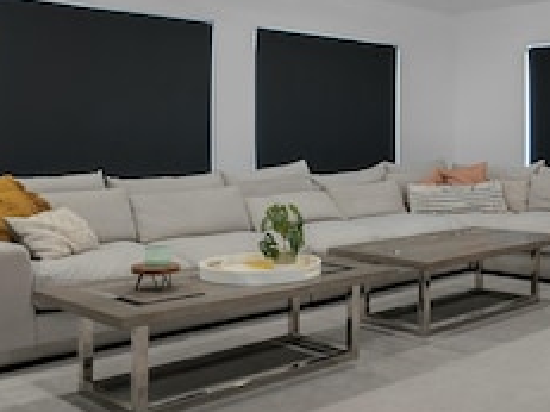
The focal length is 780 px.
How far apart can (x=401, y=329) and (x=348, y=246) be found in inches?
26.5

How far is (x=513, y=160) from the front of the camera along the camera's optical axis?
772 cm

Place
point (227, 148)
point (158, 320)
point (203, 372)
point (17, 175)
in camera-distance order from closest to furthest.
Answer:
point (158, 320) < point (203, 372) < point (17, 175) < point (227, 148)

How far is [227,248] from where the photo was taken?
492 cm

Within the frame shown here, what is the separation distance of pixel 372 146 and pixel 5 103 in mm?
3477

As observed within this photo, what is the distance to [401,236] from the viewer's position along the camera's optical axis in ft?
17.2

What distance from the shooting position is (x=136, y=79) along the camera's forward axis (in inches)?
234

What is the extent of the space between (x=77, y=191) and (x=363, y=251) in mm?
1826

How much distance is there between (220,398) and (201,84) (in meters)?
3.35

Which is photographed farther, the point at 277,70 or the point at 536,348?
the point at 277,70

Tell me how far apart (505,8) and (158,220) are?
4.49 metres

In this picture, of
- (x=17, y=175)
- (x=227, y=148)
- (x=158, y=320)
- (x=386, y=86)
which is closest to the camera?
(x=158, y=320)

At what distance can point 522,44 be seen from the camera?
752 centimetres

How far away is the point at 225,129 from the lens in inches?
254

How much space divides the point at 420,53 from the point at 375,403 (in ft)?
17.5

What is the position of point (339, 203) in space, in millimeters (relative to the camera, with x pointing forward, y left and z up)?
(6269, -537, 25)

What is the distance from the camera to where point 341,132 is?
23.9 ft

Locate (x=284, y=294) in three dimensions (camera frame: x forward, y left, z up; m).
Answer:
(3.53, -0.06, -0.39)

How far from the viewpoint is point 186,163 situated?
624 centimetres

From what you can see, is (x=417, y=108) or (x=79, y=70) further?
(x=417, y=108)

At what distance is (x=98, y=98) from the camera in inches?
228

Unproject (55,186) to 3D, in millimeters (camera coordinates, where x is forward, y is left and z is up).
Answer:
(5107, 1330, 133)
